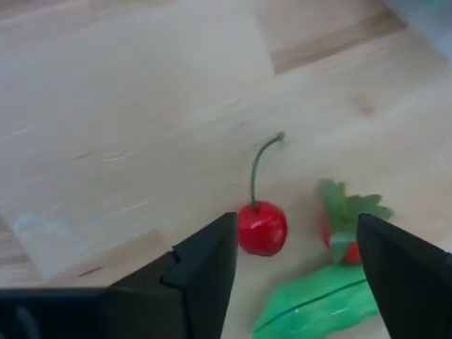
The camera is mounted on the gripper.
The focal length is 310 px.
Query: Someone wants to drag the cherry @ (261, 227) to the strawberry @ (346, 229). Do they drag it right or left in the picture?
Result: right
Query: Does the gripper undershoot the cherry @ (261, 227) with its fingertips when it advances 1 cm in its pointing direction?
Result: yes
